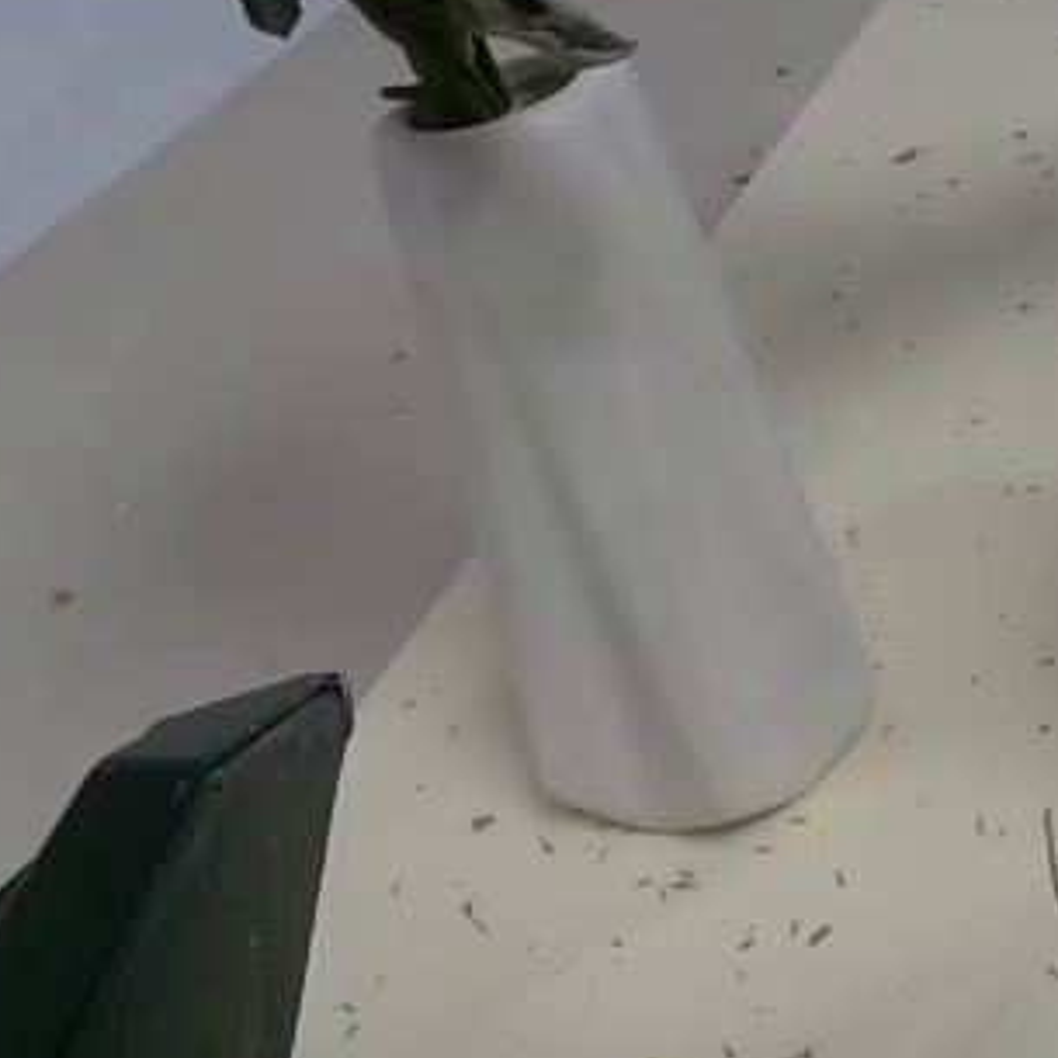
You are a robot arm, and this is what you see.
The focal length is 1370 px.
Question: What would you say the width of the tall vase @ (692, 681) is?
Answer: 5.0 centimeters

Question: Say the depth of the tall vase @ (692, 681).
Answer: 22.8 centimeters

